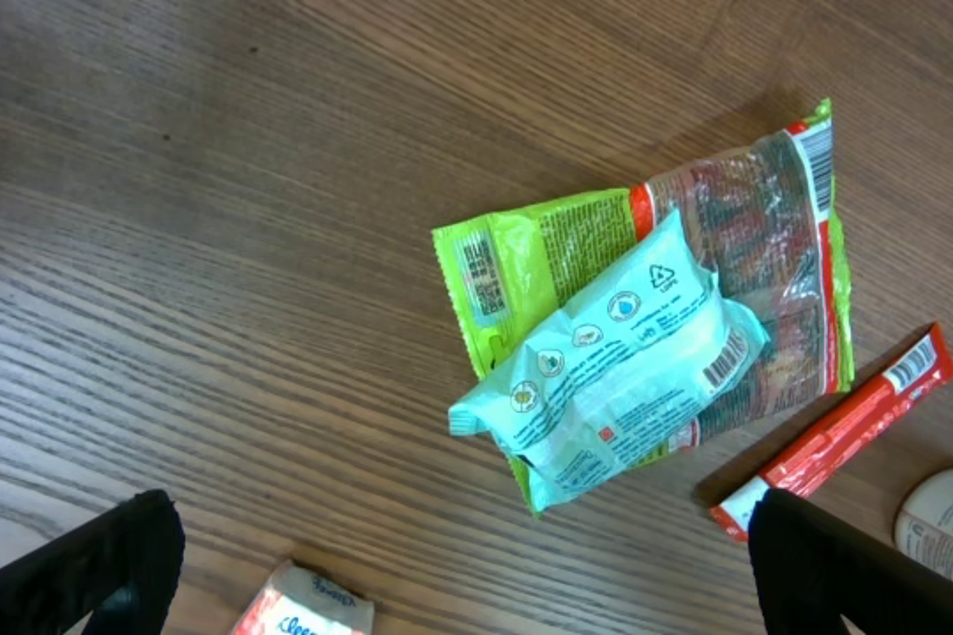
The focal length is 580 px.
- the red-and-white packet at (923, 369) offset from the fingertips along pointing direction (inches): 7
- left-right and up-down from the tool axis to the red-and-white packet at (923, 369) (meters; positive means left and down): [-0.24, 0.08]
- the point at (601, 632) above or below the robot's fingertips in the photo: below
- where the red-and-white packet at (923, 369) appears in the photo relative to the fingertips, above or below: above
